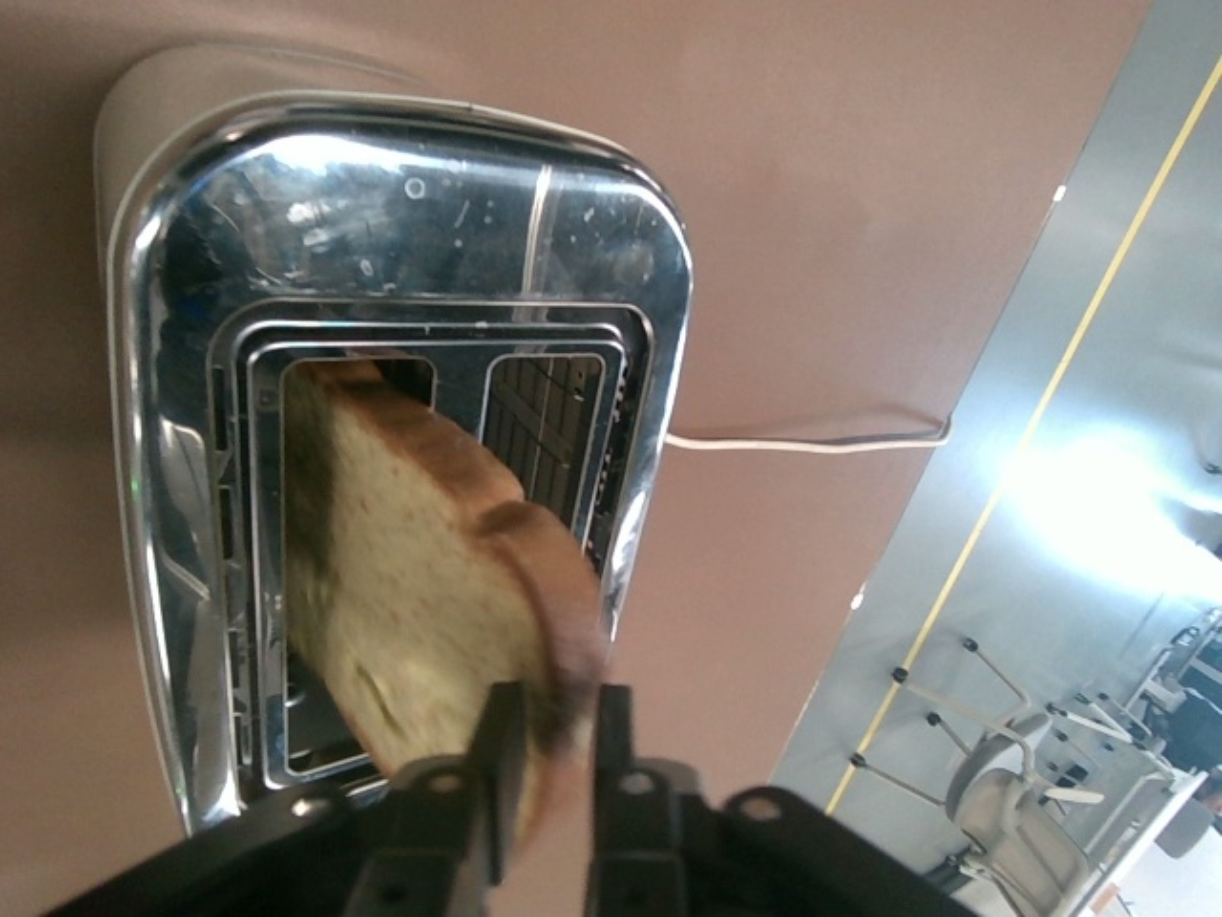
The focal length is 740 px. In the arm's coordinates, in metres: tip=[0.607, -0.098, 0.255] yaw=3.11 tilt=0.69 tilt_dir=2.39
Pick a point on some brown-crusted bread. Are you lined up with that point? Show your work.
Brown-crusted bread: pixel (428, 581)
Where the gripper would land, going straight down: (302, 351)
Gap right in the image ≈ -0.015 m, ignoring height (the point only appears right of the landing spot because of the viewpoint)
Gap up in the image ≈ 0.025 m, ignoring height (the point only appears below the landing spot because of the viewpoint)
Image right, in the arm's axes = (cos(yaw), sin(yaw)) = (cos(3.11), sin(3.11)) = (-1.000, 0.032)
Image up, in the arm's axes = (-sin(yaw), cos(yaw)) = (-0.032, -1.000)
Move = gap right · image right + gap up · image up = -0.015 · (-1.000, 0.032) + 0.025 · (-0.032, -1.000) = (0.014, -0.025) m
New position = tip + move = (0.607, -0.098) + (0.014, -0.025) = (0.621, -0.123) m
Distance to move = √(0.014² + (-0.025)²) = 0.029 m
Lined up (within 0.02 m)? 0.029 ≥ 0.02, so no
